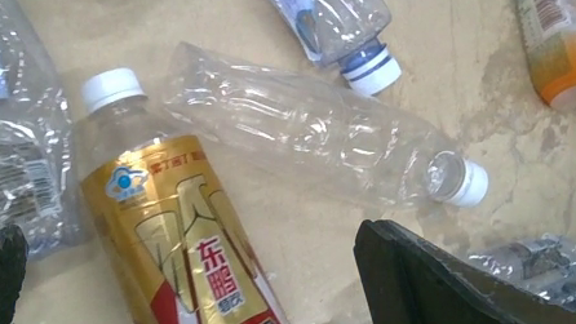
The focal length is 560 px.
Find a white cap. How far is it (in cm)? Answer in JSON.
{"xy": [110, 87], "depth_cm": 27.3}
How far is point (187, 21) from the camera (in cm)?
34.3
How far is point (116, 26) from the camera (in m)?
0.33
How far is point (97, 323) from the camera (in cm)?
29.0
